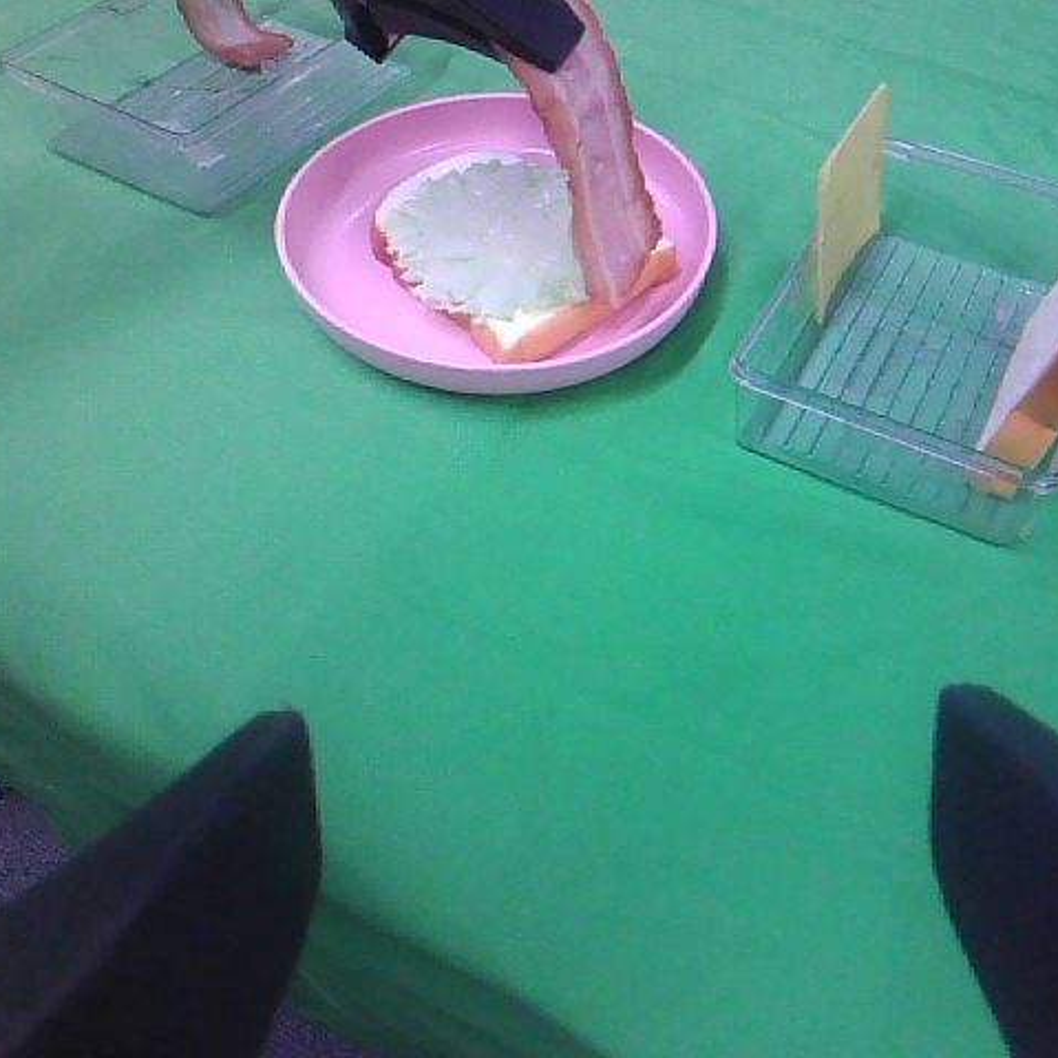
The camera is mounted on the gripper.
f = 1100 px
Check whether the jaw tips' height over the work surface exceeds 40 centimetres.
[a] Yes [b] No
b
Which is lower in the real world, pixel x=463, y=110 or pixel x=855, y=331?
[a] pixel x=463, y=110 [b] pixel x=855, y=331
b
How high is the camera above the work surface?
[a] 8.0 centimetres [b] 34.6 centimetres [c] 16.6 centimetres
b
